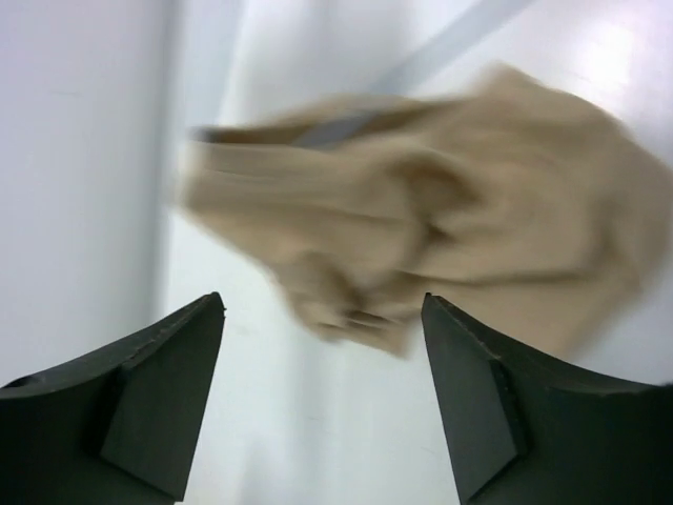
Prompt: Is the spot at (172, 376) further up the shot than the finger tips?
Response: no

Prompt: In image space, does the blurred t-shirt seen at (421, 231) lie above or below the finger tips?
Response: above

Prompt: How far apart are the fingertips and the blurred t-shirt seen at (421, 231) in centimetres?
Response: 16.7

